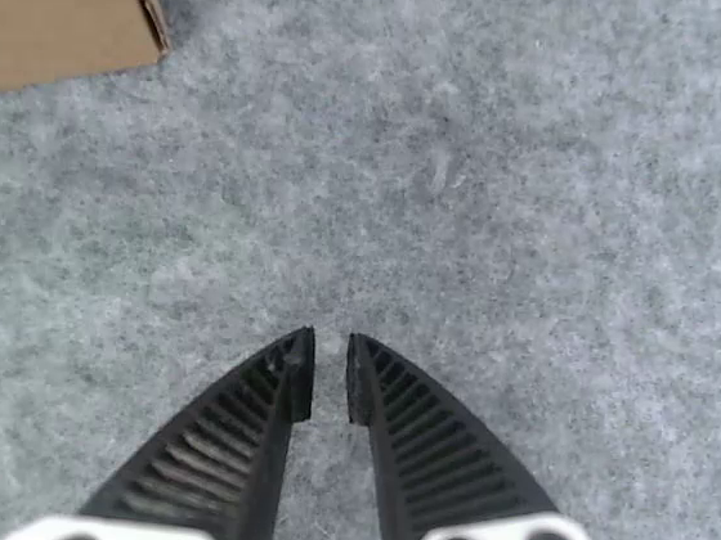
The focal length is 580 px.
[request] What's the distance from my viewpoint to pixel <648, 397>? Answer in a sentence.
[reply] Along the camera's viewing axis, pixel <648, 397> is 17 cm out.
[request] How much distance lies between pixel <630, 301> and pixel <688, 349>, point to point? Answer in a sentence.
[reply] As the crow flies, pixel <630, 301> to pixel <688, 349> is 2 cm.
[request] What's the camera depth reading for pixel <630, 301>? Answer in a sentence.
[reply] Pixel <630, 301> sits 17 cm from the camera.
